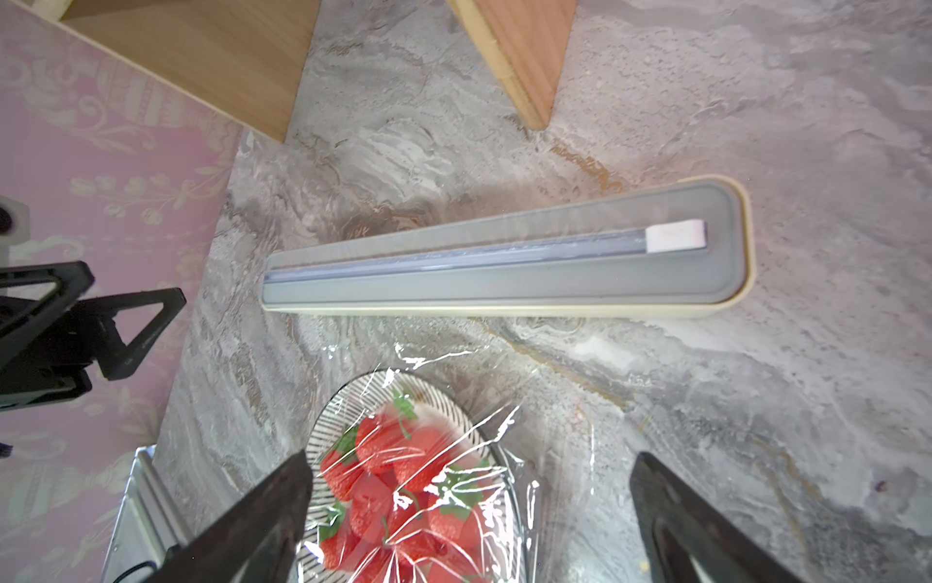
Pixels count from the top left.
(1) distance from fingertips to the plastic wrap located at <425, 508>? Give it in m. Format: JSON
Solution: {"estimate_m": 0.136}
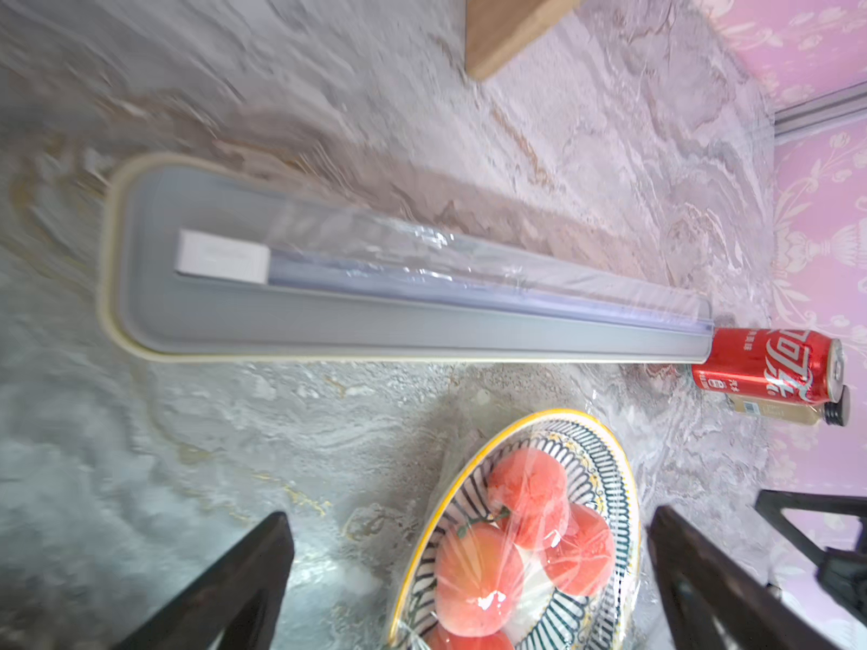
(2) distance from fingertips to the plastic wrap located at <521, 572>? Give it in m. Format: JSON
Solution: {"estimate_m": 0.121}
